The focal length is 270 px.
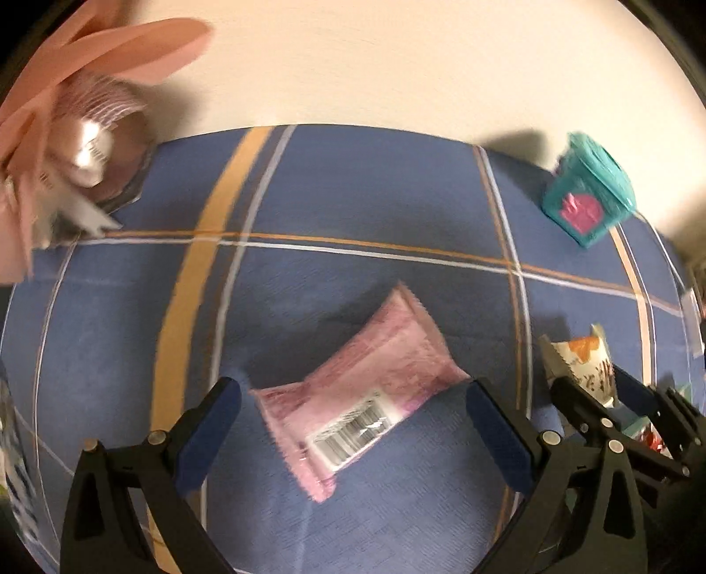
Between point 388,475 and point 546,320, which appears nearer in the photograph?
point 388,475

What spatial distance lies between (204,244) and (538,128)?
34.4cm

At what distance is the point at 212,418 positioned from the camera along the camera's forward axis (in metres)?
0.081

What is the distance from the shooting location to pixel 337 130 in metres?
0.228

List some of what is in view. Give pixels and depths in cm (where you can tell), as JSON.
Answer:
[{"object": "pink snack packet", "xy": [362, 389]}, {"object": "blue checked tablecloth", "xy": [353, 199], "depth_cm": 19.3}, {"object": "cream packet", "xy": [583, 362], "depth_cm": 11.7}]

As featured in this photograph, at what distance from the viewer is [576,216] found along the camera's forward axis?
7.08 inches

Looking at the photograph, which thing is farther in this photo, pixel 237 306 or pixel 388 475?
pixel 237 306

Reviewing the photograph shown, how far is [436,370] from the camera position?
129 mm

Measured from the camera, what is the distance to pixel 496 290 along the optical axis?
170mm

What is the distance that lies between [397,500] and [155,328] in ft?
0.621

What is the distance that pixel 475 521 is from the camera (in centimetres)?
11.6

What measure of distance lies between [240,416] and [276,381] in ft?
0.100

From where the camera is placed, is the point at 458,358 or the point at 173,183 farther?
the point at 173,183

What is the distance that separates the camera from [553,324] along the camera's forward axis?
163 millimetres

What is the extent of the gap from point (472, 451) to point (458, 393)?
39mm

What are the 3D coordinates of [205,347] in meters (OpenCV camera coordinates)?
(-0.090, 0.027, 0.149)

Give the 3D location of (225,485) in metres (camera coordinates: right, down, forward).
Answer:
(-0.074, 0.107, 0.121)

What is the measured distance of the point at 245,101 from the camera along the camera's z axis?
0.671 ft
